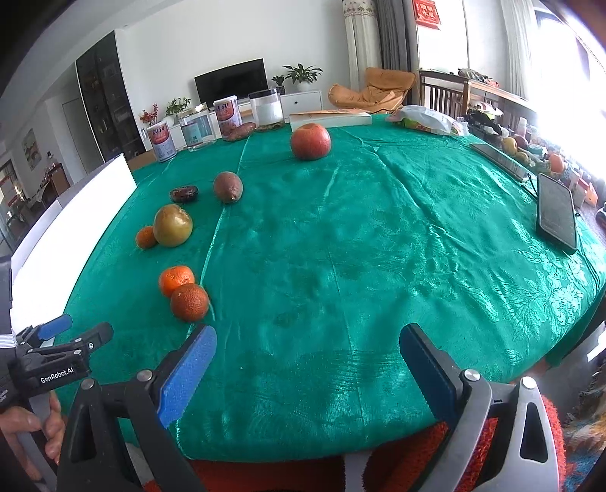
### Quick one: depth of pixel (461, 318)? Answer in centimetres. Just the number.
14.6

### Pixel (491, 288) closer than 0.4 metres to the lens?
yes

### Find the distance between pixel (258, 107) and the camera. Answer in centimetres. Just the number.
51.7

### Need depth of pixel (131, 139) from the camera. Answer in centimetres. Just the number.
219.8

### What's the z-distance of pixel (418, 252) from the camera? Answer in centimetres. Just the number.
19.8

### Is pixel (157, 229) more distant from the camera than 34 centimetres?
no

